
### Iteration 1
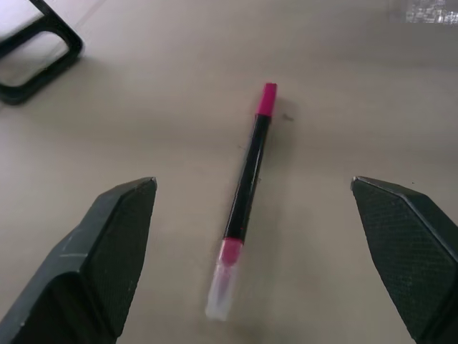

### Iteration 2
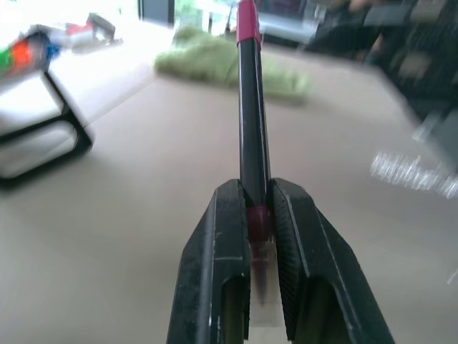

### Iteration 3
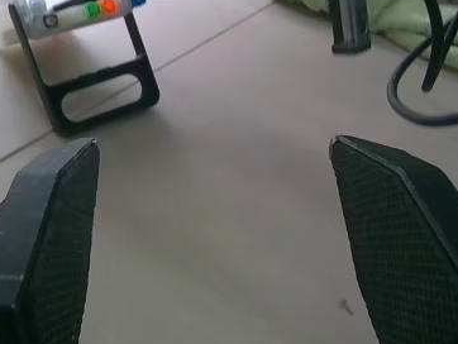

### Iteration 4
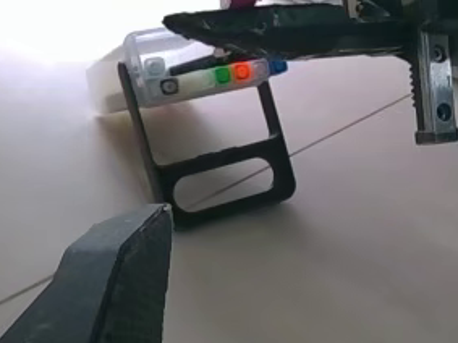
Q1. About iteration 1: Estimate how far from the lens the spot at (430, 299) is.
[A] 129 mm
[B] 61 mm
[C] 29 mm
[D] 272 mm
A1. [B]

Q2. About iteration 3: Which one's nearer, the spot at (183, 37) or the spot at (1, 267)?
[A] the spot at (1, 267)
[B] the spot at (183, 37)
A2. [A]

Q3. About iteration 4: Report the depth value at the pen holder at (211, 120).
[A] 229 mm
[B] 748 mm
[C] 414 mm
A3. [C]

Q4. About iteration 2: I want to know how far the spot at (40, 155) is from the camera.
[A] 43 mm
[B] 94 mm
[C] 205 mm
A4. [C]

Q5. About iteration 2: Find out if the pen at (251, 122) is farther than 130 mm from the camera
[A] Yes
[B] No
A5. [B]

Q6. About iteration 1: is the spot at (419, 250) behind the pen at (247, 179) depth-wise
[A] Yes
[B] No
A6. [B]

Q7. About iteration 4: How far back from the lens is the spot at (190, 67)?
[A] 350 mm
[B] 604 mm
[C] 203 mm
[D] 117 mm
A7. [A]

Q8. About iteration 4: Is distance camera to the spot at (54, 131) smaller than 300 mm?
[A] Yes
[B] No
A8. [B]

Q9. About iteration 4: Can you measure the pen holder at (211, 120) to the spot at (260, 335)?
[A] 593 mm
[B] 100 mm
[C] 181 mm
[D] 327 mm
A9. [C]

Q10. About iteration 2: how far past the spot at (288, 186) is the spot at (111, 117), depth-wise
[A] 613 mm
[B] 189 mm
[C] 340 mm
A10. [B]

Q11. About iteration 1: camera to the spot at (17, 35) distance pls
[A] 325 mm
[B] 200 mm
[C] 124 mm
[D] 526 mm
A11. [B]

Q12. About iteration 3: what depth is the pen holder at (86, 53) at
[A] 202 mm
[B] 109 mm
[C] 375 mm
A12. [C]

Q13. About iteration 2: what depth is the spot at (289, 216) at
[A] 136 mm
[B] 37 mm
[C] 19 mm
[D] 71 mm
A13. [D]

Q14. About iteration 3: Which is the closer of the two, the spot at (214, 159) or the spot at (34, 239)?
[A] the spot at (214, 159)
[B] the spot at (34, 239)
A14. [B]

